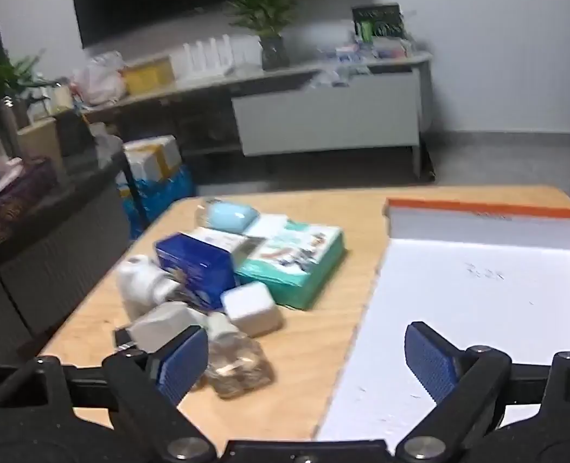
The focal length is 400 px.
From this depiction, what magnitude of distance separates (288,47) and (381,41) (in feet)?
1.378

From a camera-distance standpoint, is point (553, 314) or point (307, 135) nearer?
point (553, 314)

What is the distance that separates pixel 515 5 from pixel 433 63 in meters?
0.450

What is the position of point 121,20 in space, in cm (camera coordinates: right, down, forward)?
(-80.9, -103.0, 167.3)

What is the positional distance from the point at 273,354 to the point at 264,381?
0.032m

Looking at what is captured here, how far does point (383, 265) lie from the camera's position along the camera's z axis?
39.3 cm

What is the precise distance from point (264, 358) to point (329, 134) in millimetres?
1125

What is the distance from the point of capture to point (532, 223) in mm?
331

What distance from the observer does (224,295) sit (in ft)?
1.178

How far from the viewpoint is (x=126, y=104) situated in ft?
5.436

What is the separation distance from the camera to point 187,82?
5.487 ft

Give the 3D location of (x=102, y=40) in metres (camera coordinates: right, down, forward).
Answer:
(-0.939, -0.969, 1.745)

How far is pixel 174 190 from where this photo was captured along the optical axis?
1475 mm

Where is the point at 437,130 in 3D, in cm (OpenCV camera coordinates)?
(65.7, -44.3, 163.2)

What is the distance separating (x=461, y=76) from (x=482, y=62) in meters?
0.114

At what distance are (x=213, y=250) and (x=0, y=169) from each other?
571 millimetres

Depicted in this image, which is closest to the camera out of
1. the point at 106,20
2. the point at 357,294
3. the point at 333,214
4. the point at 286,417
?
the point at 286,417

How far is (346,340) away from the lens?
310 mm

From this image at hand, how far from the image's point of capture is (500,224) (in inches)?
13.71

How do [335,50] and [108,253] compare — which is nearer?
[108,253]

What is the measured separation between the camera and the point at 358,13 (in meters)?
1.384

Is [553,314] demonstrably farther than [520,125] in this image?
No

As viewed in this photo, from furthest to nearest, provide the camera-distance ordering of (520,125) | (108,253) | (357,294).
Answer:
(520,125) → (108,253) → (357,294)
